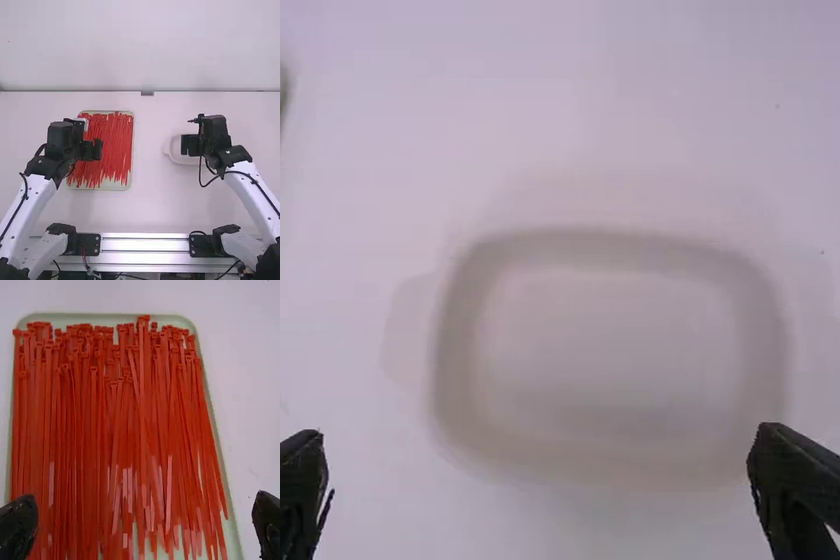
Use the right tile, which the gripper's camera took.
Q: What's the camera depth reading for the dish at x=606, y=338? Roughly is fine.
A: About 11 inches.
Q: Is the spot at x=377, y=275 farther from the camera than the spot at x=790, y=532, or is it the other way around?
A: I think the spot at x=377, y=275.
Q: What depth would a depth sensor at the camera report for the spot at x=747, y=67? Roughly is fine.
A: Close to 13 inches.
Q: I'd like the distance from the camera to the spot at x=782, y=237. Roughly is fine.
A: The camera is 11 inches from the spot at x=782, y=237.
